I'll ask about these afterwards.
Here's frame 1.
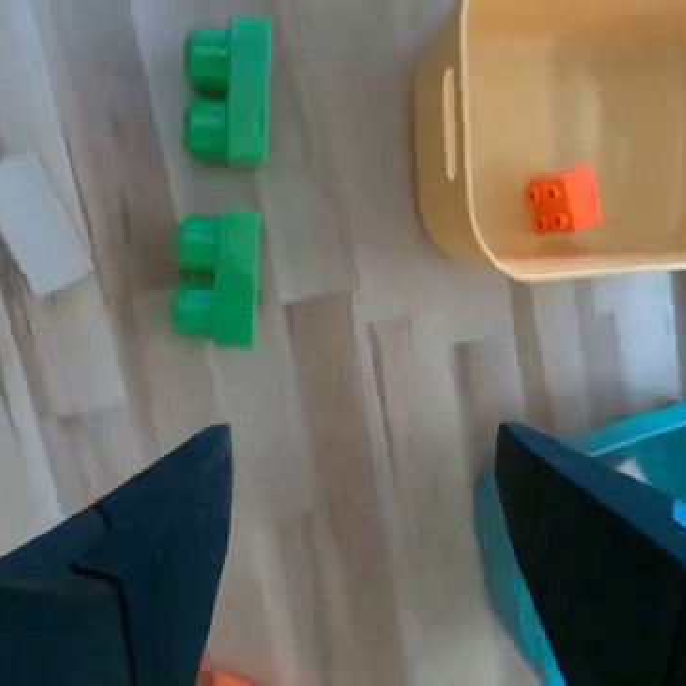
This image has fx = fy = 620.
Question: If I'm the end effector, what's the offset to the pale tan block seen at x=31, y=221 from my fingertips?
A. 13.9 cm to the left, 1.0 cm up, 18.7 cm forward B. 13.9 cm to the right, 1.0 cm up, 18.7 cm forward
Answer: A. 13.9 cm to the left, 1.0 cm up, 18.7 cm forward

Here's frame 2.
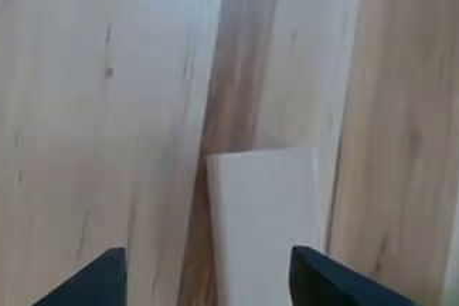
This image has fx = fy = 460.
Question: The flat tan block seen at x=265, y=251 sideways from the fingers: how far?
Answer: 1.7 cm to the right

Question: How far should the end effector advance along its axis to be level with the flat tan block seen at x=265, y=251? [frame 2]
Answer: 2.1 cm

